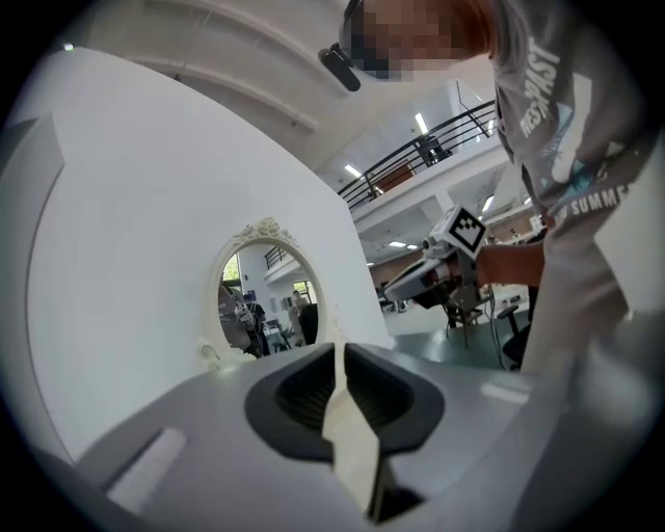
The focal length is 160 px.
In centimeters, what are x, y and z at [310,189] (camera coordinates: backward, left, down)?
(-107.3, 18.3, -56.7)

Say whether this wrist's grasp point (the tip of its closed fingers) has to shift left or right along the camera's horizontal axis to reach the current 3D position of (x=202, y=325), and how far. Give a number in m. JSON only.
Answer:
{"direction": "left", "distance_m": 0.430}

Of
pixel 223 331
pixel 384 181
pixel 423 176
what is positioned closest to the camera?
pixel 223 331

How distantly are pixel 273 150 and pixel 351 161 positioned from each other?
15.061 feet

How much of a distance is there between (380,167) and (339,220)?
132.32 inches

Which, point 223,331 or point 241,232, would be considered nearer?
point 223,331

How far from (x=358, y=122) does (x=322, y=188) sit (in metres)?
4.000

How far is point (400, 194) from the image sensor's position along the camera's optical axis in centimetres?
278.4

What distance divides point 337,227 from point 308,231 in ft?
1.165

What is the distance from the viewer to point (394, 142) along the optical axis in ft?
13.043

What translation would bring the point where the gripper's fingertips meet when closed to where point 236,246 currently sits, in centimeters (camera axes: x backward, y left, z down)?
(-42.8, 38.3, -13.1)

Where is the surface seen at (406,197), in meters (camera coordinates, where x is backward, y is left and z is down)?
(-2.723, -1.372, -1.329)

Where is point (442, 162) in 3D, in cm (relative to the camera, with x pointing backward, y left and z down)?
(-223.5, -195.5, -191.6)

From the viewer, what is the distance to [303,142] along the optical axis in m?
3.875

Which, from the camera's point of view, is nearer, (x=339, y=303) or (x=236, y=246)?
(x=236, y=246)

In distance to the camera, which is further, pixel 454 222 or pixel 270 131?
pixel 270 131

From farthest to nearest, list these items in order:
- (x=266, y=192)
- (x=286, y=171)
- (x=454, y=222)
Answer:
(x=286, y=171), (x=266, y=192), (x=454, y=222)

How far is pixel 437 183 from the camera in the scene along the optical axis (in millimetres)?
2331

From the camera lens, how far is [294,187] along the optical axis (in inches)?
37.23

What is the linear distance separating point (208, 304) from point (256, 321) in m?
0.190

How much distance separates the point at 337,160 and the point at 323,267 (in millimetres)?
4934

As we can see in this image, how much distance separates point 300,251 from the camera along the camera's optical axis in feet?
2.500

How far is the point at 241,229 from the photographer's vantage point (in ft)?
1.903

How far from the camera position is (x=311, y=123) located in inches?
130.65

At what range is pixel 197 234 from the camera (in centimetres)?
46.0

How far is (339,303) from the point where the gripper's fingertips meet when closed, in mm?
797

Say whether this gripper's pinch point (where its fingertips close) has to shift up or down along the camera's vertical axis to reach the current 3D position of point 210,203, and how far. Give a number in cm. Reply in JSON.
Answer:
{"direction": "up", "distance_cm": 31.3}
